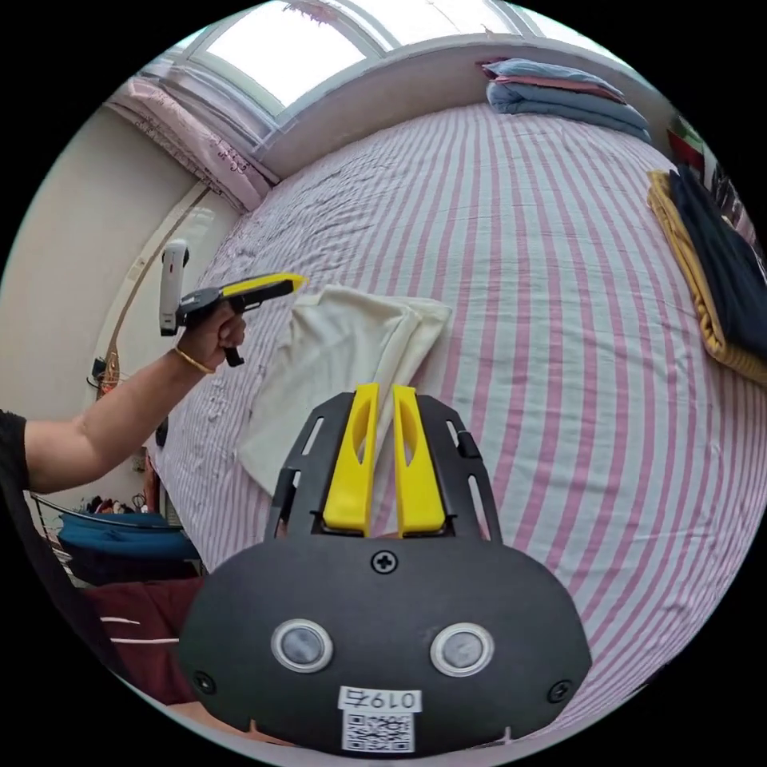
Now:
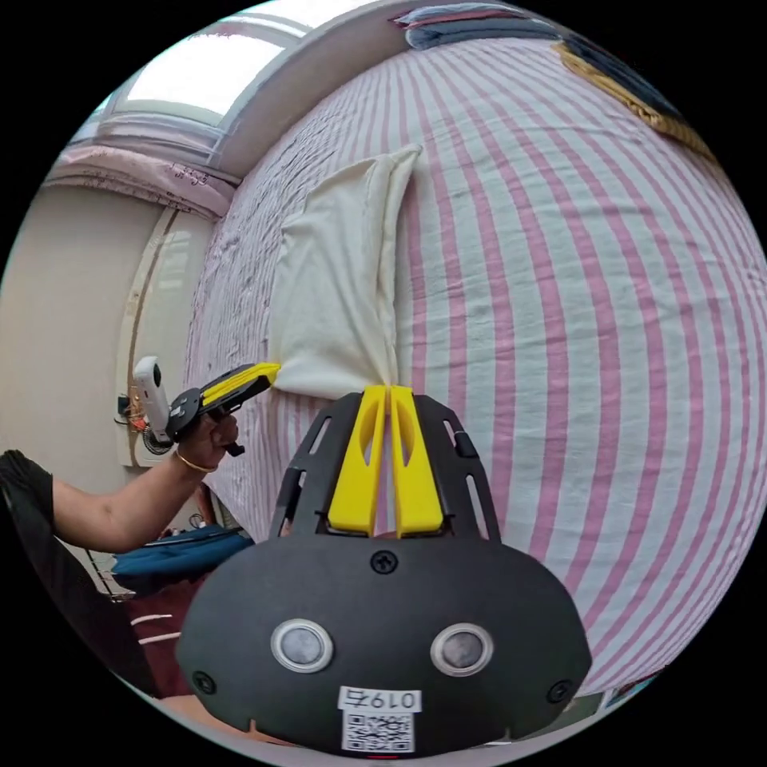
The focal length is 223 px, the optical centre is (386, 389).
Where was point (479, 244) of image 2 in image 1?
hidden
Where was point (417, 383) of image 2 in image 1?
hidden
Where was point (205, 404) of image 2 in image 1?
moved
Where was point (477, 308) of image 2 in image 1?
hidden
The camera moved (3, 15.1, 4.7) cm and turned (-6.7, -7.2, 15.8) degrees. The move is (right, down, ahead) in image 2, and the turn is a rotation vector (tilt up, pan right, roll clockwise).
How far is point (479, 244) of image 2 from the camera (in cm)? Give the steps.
Same point in image 1: hidden, so can't triangulate
Depth by eye ≈ 15.1 cm
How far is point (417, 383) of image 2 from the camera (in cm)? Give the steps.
Same point in image 1: hidden, so can't triangulate
Depth by eye ≈ 18.4 cm
